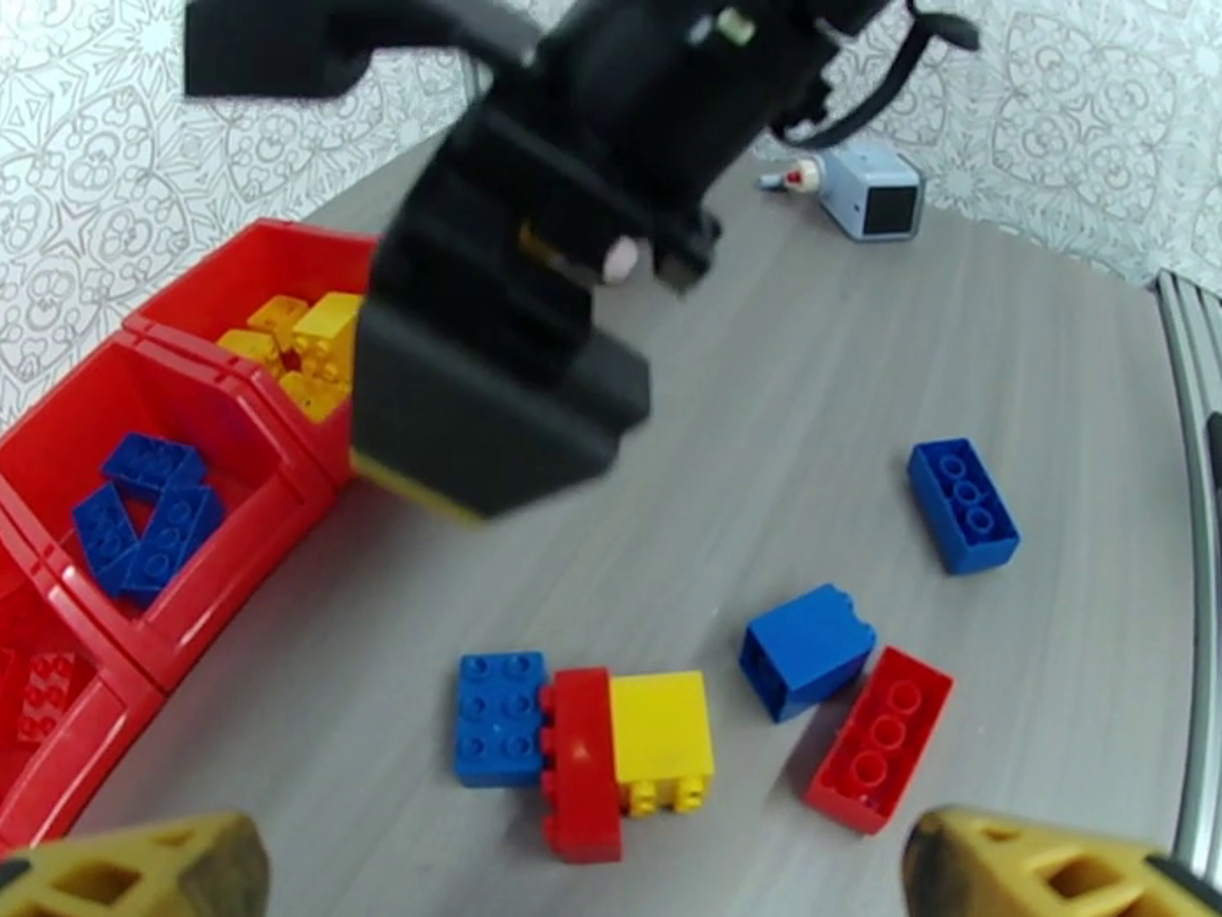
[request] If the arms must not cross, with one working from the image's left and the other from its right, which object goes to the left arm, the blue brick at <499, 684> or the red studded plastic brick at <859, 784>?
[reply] the blue brick
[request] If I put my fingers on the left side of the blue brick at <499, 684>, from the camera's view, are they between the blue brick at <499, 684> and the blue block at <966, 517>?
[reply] no
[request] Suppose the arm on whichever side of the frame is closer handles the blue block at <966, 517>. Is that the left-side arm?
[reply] no
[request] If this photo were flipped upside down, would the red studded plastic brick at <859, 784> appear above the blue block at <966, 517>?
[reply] yes
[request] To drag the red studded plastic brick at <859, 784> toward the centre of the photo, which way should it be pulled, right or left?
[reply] left
